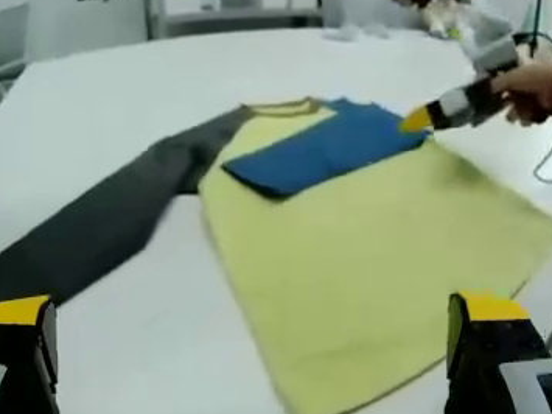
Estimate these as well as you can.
- farther object (the white table near <139, 400> | the garment near <341, 246>): The garment
- the spot at pixel <27, 199> distance from viewpoint: 0.296 m
- distance camera to the spot at pixel <202, 276>: 0.252 m
- the spot at pixel <209, 69> depth from viewpoint: 0.681 m
